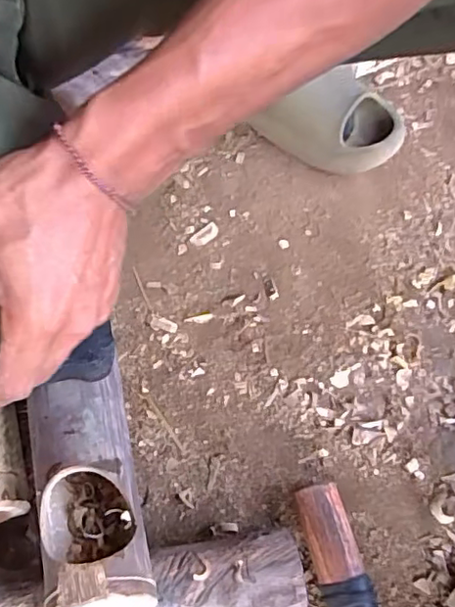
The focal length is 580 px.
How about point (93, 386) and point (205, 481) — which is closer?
point (93, 386)

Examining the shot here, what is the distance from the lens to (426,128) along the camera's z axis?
0.68 m

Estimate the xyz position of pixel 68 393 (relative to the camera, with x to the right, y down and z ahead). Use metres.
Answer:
(-0.113, 0.064, 0.398)

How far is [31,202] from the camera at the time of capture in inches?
10.49

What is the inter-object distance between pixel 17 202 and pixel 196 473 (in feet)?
0.95

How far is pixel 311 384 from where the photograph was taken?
522mm

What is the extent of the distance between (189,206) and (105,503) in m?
0.32

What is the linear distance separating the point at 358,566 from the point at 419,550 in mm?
64

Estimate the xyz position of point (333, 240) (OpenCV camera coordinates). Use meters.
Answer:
(0.099, -0.053, 0.603)

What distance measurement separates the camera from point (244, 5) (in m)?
0.27

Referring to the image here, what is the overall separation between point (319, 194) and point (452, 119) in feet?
0.58

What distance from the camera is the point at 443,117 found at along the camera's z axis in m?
0.70

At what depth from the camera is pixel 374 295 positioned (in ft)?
1.87

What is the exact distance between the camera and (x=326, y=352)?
0.54 meters

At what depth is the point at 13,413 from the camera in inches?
17.88

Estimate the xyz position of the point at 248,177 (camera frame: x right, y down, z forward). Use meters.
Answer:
(0.017, -0.118, 0.639)

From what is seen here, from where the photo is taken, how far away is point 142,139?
0.28 m

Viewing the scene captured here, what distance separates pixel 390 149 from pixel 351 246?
10.0cm

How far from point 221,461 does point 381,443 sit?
135 mm
